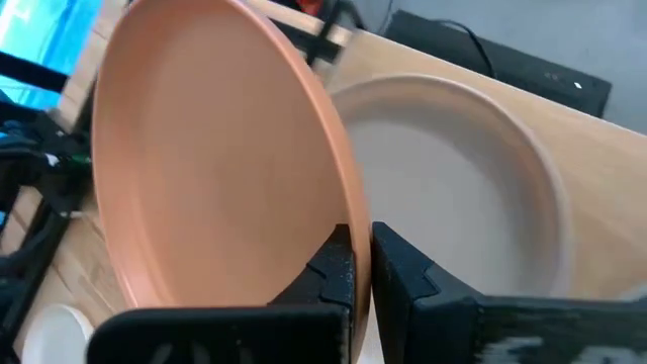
> Estimate how far from the lens the pale plate located at x=456, y=192 is.
19.7 centimeters.
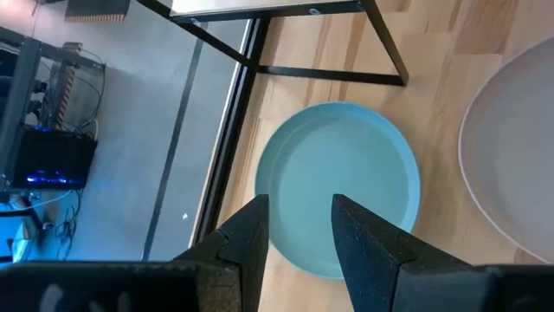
> Estimate how far from the lens point x=415, y=24 is.
28.9 centimeters.
